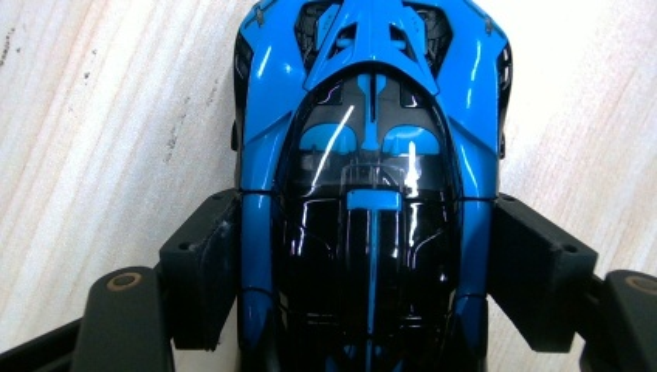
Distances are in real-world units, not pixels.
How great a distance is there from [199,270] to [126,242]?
0.063 meters

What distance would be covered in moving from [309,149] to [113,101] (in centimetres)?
7.4

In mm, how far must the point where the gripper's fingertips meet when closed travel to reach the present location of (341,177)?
42

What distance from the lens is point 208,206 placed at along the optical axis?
0.079m

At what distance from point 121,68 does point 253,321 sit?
0.290 feet

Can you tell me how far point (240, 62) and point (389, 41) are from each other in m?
0.034

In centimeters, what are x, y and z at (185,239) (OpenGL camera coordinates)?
(-2.8, -1.0, -6.5)

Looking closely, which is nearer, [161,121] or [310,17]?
[310,17]

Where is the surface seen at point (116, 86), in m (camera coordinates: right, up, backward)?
(-0.067, 0.032, -0.106)

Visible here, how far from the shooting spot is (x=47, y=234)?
109 millimetres

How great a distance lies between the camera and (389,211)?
0.072m

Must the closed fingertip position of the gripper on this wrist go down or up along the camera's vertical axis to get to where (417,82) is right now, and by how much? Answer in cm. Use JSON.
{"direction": "up", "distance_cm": 3.0}

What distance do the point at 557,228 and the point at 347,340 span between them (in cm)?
4.9

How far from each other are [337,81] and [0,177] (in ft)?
0.378

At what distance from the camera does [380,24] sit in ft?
0.242

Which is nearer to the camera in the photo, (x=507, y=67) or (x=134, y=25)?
(x=507, y=67)

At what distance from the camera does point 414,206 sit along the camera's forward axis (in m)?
0.073

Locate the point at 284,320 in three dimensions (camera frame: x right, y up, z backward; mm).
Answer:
(-10, -30, -76)

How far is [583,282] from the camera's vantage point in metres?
0.062

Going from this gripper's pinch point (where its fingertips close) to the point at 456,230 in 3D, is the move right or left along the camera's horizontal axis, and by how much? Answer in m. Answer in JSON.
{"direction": "right", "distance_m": 0.019}

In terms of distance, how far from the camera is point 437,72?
75mm

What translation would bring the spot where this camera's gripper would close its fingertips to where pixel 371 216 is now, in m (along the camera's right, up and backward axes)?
(-0.001, 0.001, 0.042)

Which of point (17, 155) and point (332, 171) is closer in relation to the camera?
point (332, 171)

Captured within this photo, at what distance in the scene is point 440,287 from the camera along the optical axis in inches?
2.96

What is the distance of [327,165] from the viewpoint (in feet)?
0.244
